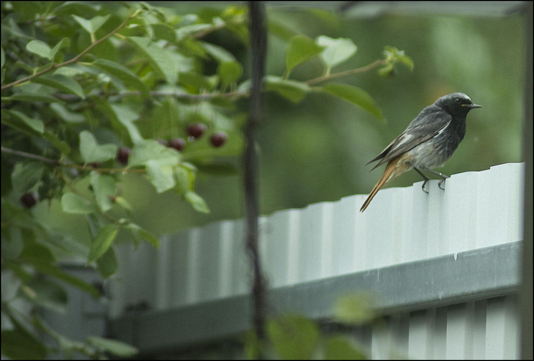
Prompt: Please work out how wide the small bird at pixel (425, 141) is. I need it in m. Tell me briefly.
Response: Just about 0.056 m.

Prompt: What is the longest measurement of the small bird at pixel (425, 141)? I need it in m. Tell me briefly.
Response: Looks like 0.133 m.

